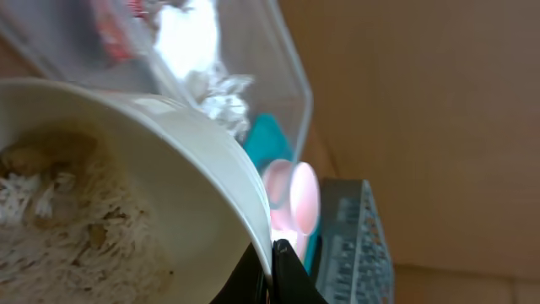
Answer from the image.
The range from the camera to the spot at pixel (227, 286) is 61 millimetres.
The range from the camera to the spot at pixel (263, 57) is 344 millimetres.
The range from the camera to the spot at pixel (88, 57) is 223 millimetres.
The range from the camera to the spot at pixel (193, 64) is 295 millimetres.
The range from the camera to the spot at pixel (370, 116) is 632 millimetres.
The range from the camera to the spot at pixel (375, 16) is 473 millimetres.
